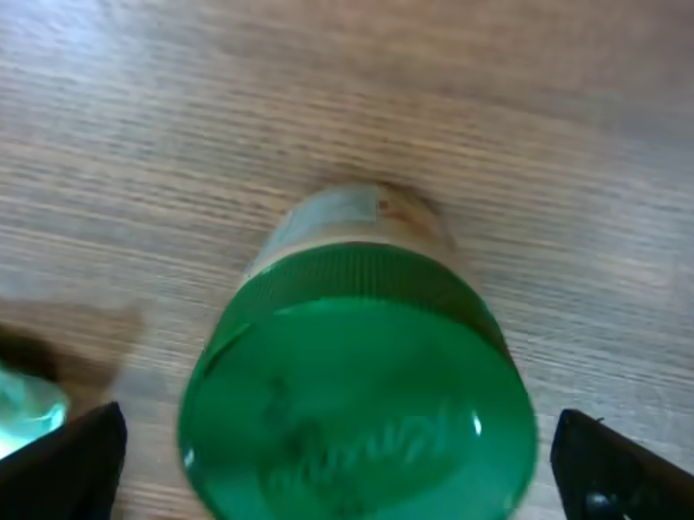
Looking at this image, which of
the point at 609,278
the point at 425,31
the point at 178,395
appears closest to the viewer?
the point at 425,31

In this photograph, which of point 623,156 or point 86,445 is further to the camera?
point 623,156

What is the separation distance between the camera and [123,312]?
0.569 feet

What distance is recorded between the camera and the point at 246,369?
2.88 inches

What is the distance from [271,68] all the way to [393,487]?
0.118 meters

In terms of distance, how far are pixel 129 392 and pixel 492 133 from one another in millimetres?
167

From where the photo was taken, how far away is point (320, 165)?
150mm

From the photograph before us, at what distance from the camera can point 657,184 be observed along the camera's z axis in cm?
14.8

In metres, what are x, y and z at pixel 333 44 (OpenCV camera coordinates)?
(-0.004, -0.064, 0.137)

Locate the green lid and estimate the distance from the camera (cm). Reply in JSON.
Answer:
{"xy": [357, 405], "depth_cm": 7.3}

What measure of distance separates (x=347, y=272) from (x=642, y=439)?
0.171 m

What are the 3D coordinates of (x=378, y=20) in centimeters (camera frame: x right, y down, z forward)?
(0.9, -6.9, 13.5)

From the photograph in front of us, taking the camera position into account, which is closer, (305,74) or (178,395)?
(305,74)

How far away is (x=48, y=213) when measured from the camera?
16.0 centimetres

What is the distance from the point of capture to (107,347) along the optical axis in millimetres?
180

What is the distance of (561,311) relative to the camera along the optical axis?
165 millimetres

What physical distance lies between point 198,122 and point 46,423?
4.55 inches

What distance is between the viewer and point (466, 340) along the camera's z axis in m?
0.072
